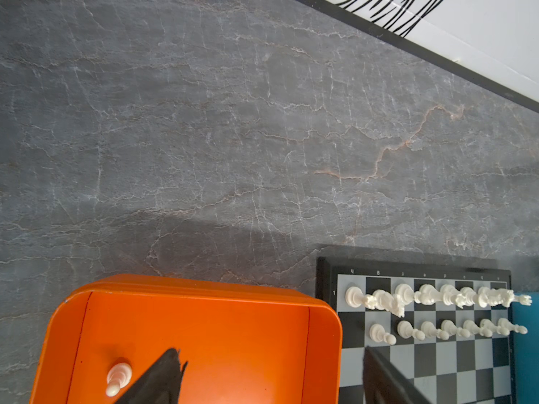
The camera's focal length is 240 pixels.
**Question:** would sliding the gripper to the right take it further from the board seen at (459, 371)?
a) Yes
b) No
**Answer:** b

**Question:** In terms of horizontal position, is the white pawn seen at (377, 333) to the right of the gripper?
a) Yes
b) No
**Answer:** a

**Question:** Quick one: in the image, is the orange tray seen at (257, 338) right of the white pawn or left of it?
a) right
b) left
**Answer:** b

